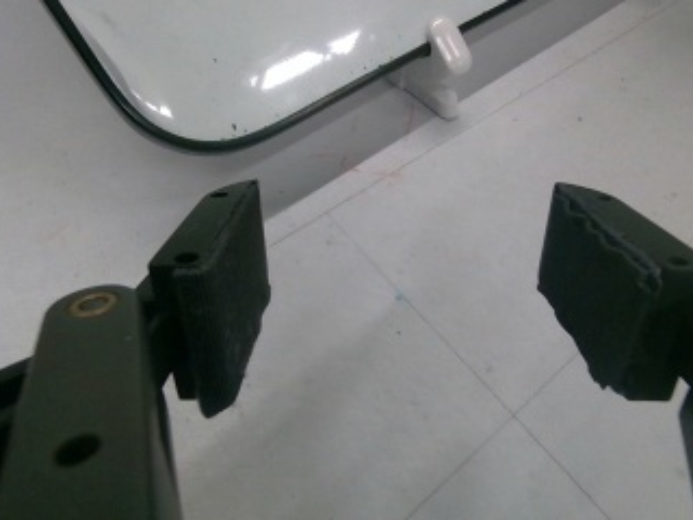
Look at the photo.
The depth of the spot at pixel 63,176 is 18.6 centimetres.
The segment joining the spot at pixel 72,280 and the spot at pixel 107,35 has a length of 7.8 centimetres.
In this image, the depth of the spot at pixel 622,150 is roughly 18.9 centimetres.
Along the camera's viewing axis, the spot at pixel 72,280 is 16.1 centimetres out.
